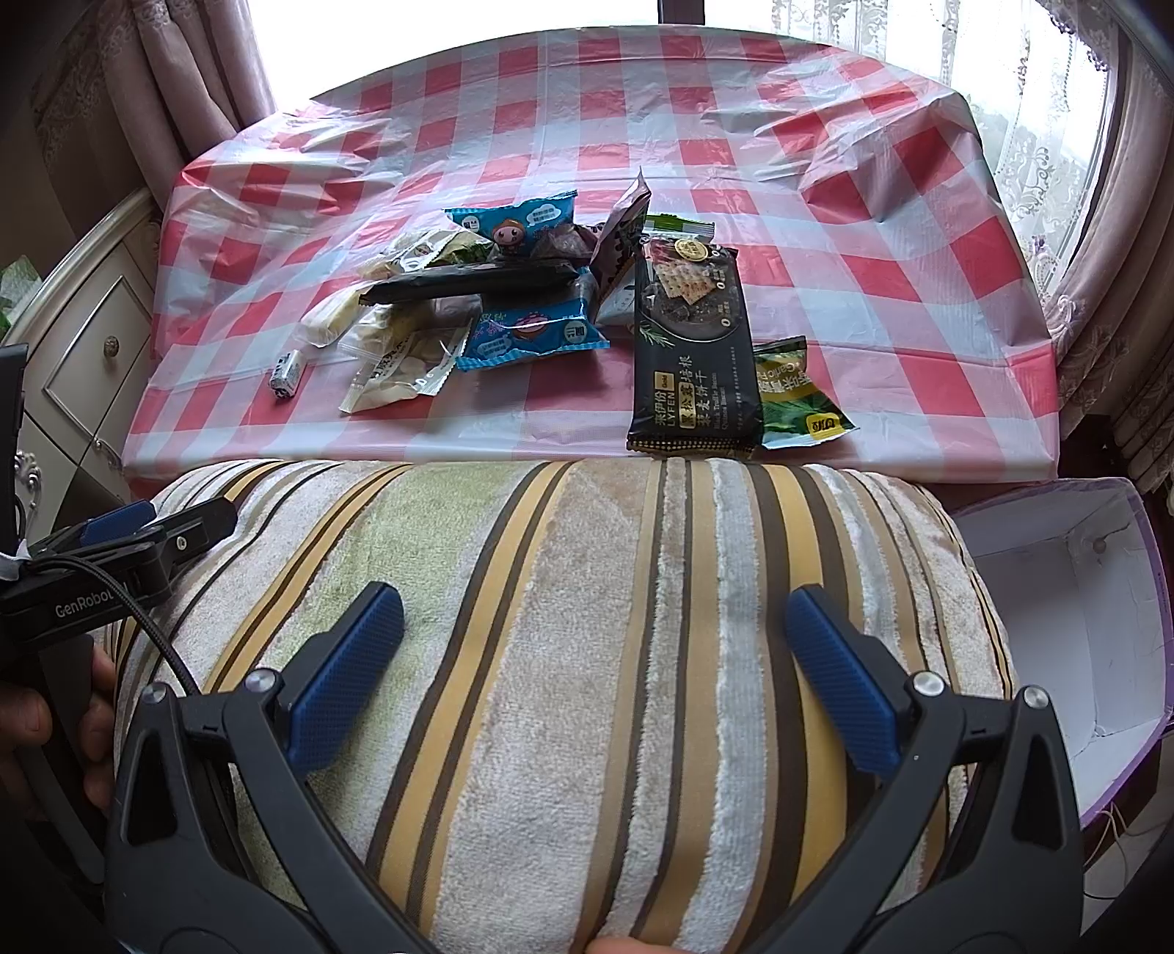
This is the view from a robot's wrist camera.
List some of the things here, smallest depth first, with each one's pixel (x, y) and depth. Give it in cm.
1. striped cushion: [586, 722], 8.6 cm
2. black cracker package: [696, 392], 19.7 cm
3. green snack bag: [796, 413], 20.0 cm
4. blue snack package: [511, 329], 23.0 cm
5. blue snack package: [516, 229], 23.3 cm
6. clear plastic snack package: [420, 365], 24.6 cm
7. green snack bag: [676, 226], 27.4 cm
8. checkered plastic tablecloth: [856, 195], 31.2 cm

